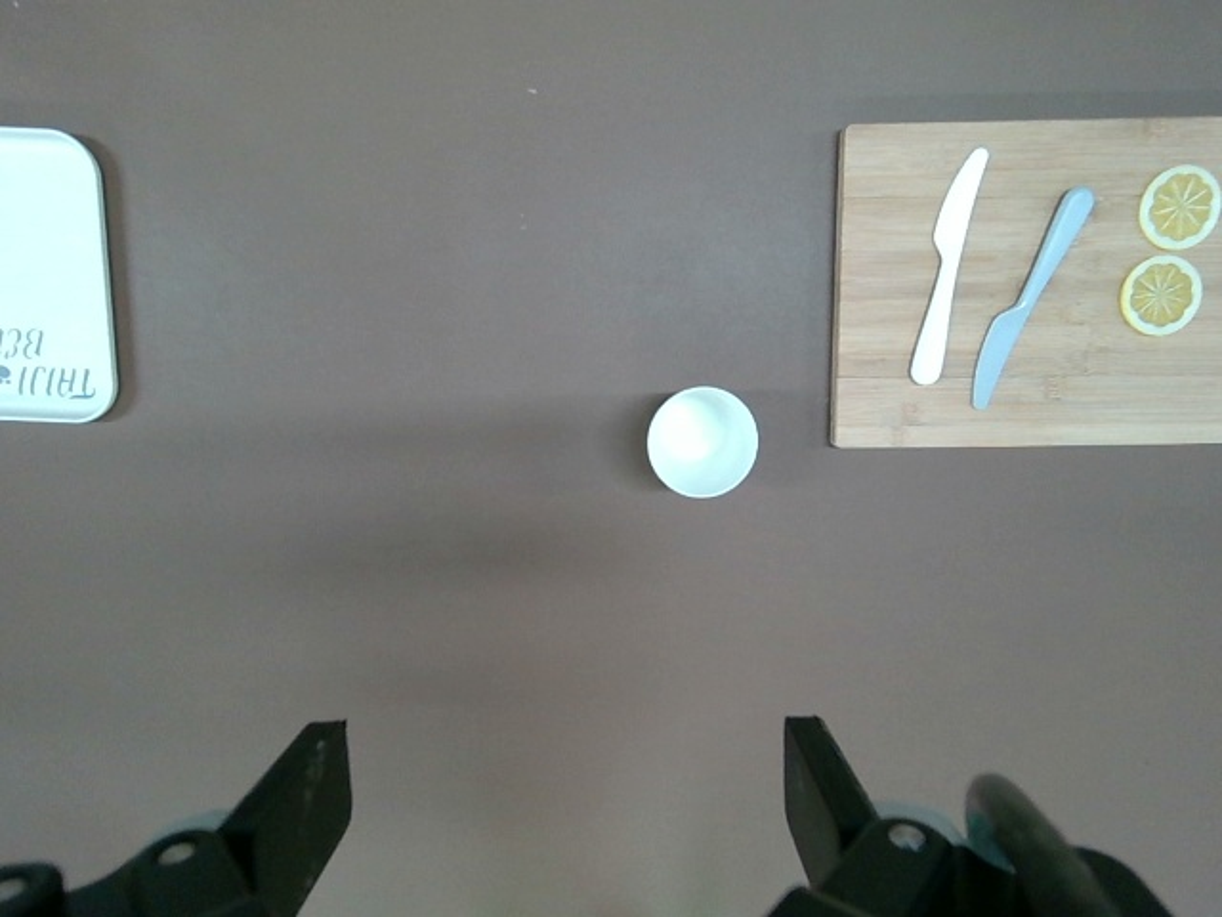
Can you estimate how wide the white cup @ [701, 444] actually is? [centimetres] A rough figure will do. About 8 cm across.
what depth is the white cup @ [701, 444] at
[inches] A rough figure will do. It's about 22 in away.
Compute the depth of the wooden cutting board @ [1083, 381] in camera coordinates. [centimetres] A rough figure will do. The depth is 57 cm.
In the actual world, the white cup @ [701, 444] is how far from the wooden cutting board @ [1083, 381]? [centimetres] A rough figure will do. Approximately 30 cm.
